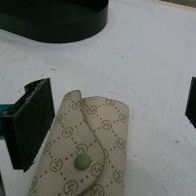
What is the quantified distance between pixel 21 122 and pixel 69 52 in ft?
0.60

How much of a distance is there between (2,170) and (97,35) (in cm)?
21.3

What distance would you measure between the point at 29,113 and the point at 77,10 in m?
0.30

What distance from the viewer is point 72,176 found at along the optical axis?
0.11 meters

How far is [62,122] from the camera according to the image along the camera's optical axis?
137 mm

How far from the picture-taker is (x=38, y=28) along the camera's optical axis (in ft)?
0.80

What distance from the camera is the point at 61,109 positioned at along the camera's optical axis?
14.8 centimetres

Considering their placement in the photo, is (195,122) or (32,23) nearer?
(195,122)

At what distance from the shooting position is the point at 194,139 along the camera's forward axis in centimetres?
15.5

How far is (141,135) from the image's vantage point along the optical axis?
0.16 metres

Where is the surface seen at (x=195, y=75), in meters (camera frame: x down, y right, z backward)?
(-0.027, 0.119, -0.211)

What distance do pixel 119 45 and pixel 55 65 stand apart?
0.10 metres

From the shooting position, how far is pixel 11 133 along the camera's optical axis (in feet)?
0.23

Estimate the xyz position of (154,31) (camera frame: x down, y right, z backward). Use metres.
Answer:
(-0.107, 0.091, -0.280)

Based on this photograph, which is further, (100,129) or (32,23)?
(32,23)

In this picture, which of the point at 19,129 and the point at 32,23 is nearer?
the point at 19,129

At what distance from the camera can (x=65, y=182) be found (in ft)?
0.35
